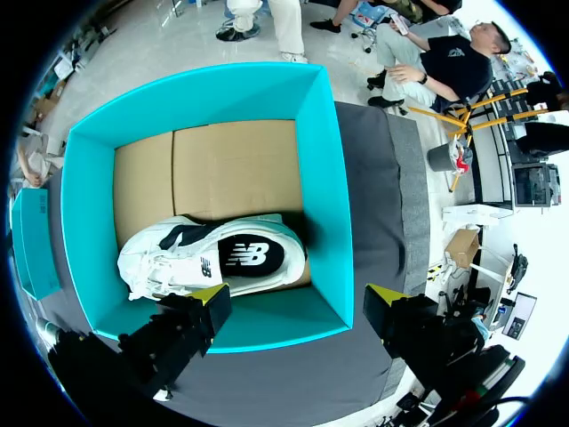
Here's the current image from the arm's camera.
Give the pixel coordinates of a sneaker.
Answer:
(x=214, y=258)
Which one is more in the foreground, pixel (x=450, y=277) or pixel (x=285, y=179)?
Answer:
pixel (x=285, y=179)
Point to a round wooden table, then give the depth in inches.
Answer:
can't see any round wooden table
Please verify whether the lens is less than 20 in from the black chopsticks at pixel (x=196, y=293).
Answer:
black chopsticks not visible
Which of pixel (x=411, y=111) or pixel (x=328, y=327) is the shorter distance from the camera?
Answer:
pixel (x=328, y=327)
